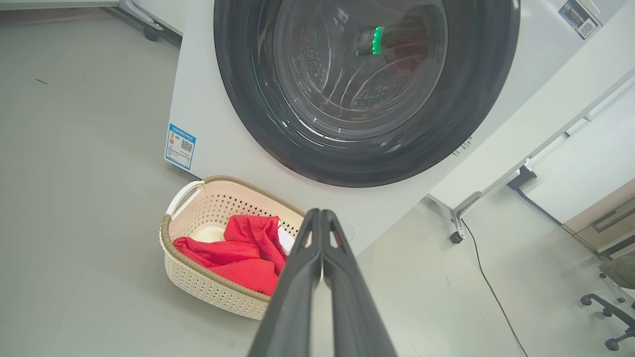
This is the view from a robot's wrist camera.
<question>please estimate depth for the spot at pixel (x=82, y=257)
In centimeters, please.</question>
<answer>Approximately 37.5 cm.</answer>
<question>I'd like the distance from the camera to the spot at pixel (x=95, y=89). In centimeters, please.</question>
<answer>Approximately 59.8 cm.</answer>
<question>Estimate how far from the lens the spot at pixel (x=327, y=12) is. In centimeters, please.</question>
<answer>Approximately 43.0 cm.</answer>
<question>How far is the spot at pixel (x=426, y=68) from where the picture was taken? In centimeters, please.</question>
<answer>Approximately 42.8 cm.</answer>
